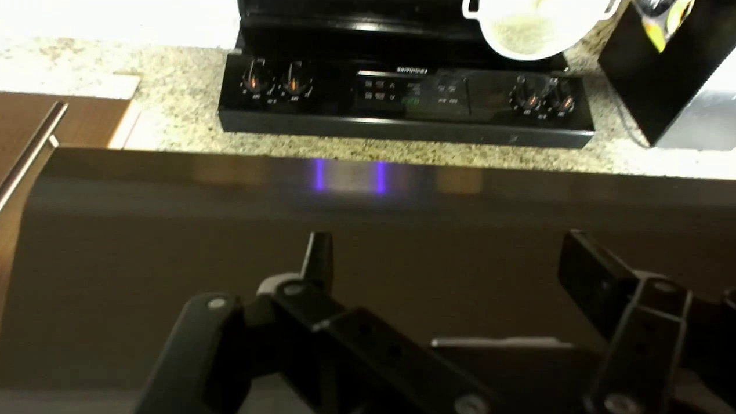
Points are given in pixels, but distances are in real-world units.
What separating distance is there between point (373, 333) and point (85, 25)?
1221 millimetres

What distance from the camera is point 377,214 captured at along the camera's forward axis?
0.796 feet

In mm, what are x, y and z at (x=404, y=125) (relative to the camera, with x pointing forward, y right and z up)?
(847, 73, 162)

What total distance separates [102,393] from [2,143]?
28.1 centimetres

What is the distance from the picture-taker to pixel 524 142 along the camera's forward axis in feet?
2.941

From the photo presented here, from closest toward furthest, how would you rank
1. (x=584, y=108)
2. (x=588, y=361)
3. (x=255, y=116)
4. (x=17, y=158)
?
(x=588, y=361)
(x=17, y=158)
(x=255, y=116)
(x=584, y=108)

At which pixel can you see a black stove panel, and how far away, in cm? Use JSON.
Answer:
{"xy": [402, 97], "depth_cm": 86.4}

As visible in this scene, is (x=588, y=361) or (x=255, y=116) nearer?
(x=588, y=361)

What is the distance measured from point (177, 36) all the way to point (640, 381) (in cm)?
117.1

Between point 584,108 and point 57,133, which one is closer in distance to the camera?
point 57,133

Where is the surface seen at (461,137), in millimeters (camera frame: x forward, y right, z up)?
(882, 195, 144)

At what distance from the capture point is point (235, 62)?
85.0cm

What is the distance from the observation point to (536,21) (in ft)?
2.899

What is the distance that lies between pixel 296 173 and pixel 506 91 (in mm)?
769

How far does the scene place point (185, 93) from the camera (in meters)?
0.928

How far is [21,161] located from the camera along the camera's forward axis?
1.279ft

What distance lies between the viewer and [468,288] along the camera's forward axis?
268 mm

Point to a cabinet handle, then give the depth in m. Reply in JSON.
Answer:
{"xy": [31, 152], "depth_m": 0.395}

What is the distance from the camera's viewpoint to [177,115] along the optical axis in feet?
2.916
